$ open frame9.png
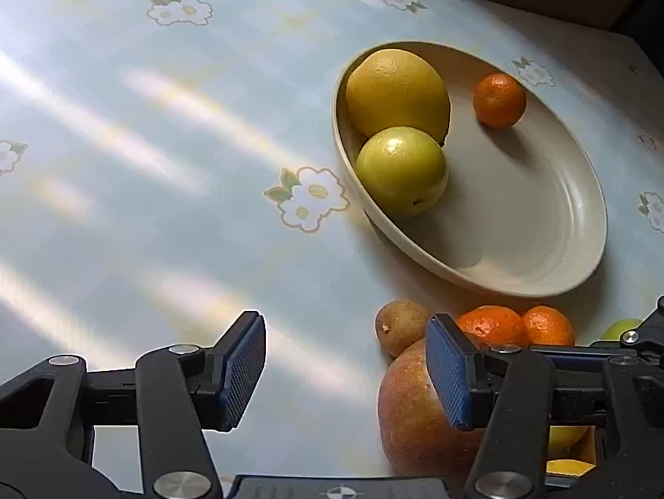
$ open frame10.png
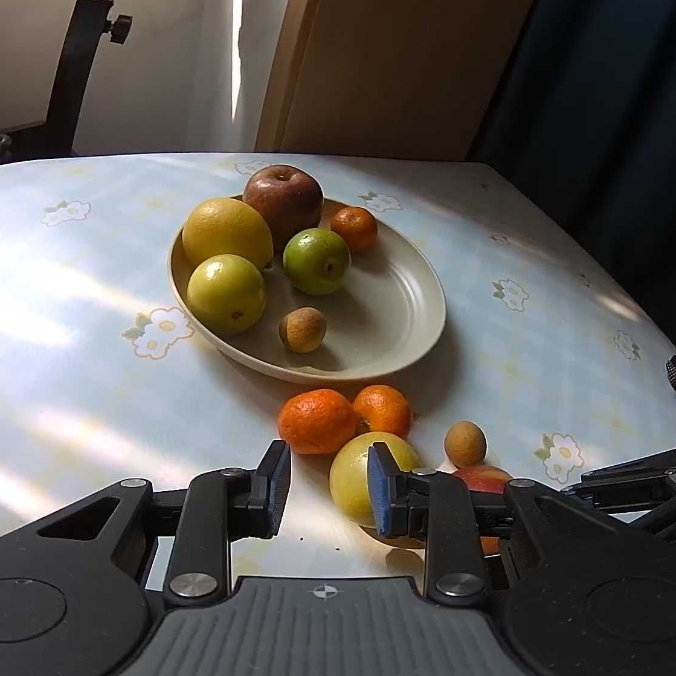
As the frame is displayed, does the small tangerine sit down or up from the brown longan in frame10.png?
up
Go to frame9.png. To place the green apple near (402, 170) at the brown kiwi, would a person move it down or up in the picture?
down
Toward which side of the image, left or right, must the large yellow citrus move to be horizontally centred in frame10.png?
right
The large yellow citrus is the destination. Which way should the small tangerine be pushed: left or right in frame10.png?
left
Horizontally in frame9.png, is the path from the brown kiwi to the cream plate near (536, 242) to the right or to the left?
right
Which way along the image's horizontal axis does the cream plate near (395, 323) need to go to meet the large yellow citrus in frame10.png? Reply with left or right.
left
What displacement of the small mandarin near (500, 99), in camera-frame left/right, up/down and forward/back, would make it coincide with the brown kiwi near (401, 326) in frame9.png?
left by 81 millimetres; down by 125 millimetres; back by 125 millimetres
